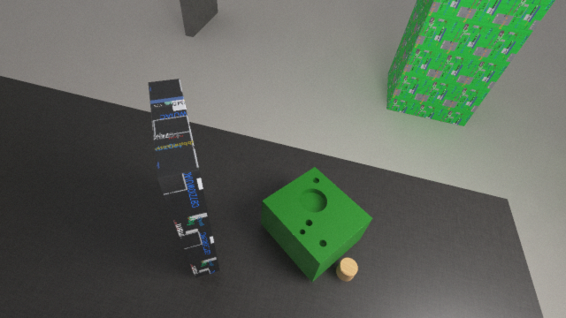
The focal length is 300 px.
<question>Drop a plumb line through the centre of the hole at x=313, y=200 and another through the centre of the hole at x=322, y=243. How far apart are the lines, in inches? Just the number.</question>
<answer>3</answer>
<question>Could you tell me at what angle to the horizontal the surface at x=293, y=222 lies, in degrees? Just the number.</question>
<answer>0</answer>
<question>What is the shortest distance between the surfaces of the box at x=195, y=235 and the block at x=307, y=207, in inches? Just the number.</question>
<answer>3</answer>
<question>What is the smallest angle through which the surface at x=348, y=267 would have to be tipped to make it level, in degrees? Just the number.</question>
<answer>0</answer>
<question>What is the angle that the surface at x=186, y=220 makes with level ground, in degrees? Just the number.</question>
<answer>90</answer>
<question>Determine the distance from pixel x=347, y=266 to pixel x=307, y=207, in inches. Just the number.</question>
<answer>4</answer>
